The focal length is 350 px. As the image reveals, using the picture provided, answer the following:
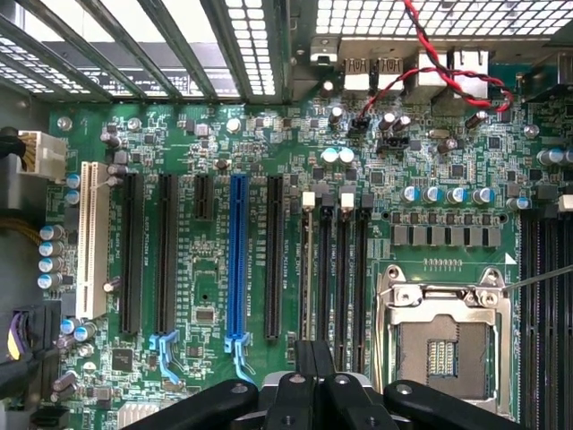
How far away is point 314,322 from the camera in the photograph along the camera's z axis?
0.200 m

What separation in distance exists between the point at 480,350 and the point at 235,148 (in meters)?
0.181

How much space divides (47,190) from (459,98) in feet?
0.768

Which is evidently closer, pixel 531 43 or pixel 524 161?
pixel 531 43

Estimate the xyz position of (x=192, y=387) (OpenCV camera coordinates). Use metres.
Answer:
(-0.054, 0.097, 0.201)

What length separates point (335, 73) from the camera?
7.82 inches

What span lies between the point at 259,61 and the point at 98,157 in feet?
0.383

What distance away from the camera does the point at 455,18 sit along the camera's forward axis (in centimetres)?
15.2

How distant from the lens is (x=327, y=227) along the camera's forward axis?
0.659 feet

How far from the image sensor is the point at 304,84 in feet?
0.673

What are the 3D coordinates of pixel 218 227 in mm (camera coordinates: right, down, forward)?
(-39, 5, 205)

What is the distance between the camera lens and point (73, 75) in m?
0.173

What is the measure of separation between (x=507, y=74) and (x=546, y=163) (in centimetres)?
5.5

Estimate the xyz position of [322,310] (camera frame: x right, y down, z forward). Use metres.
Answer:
(0.021, 0.052, 0.200)

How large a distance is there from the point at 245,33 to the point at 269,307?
0.454 feet

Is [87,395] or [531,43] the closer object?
[531,43]

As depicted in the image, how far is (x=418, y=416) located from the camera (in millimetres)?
86

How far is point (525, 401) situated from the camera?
0.196 m

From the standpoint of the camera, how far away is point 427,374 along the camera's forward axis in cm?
19.7

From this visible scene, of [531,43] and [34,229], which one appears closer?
[531,43]

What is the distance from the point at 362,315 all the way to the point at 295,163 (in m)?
0.095
